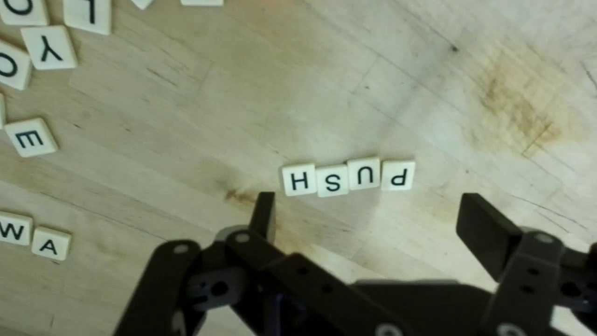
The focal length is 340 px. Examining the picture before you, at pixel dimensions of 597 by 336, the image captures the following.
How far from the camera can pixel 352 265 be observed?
230 mm

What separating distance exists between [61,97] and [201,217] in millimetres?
94

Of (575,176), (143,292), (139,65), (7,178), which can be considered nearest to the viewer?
(143,292)

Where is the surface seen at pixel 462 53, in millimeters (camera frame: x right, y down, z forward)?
(82, -59, 173)

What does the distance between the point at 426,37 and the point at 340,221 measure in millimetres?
114

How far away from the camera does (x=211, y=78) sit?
17.1 cm

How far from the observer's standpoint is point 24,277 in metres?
0.217

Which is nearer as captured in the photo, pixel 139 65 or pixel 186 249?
pixel 186 249

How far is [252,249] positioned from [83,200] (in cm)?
13.9

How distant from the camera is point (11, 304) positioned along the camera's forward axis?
0.226 metres

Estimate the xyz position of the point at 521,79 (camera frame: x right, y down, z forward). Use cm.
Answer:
(11.7, -4.8, 18.1)

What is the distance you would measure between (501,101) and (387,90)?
0.064 metres

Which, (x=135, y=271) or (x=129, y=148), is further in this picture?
(x=135, y=271)

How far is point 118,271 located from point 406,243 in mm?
187

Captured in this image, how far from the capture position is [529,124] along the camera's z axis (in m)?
0.193

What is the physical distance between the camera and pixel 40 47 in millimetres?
157

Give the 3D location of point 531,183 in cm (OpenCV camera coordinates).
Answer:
(14.2, 0.8, 21.1)

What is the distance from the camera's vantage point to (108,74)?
0.167m

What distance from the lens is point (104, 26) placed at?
0.154 metres

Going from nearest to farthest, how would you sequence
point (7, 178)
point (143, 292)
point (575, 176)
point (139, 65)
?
point (143, 292)
point (139, 65)
point (7, 178)
point (575, 176)

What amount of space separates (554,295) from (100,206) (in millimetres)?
211

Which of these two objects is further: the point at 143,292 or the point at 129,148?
the point at 129,148

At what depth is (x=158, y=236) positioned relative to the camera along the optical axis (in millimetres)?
210
